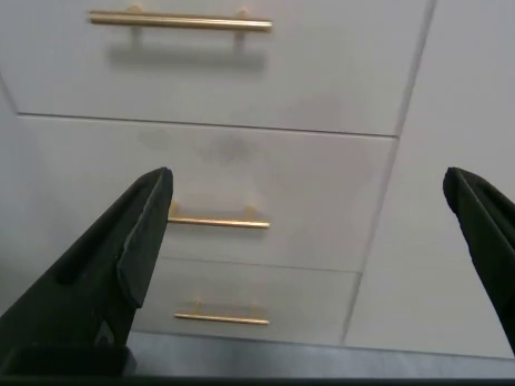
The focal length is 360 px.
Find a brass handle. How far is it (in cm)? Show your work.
Location: (133, 18)
Endpoints: (89, 14), (272, 23)
Span in the image = sqrt((272 - 89)^2 + (23 - 14)^2) = 183 px
Physical span: about 14.2 cm
Distance = focal length * physical span / span in the image = 360 * 14.2 / 183 = 27.9 cm
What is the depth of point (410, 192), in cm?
41.8
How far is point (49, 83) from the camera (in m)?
0.345
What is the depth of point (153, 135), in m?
0.380
